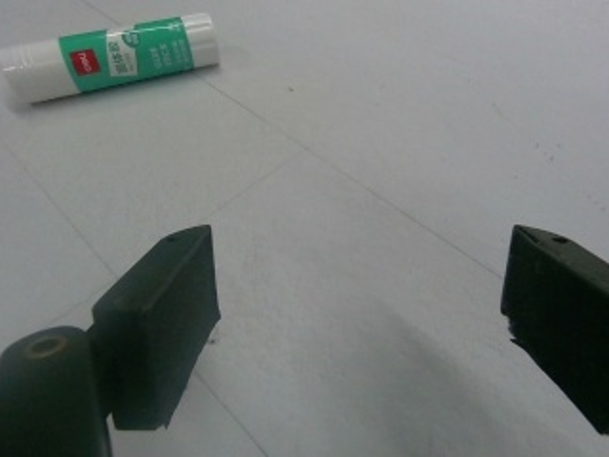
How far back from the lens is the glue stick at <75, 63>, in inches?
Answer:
7.6
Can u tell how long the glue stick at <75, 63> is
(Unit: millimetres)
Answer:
96
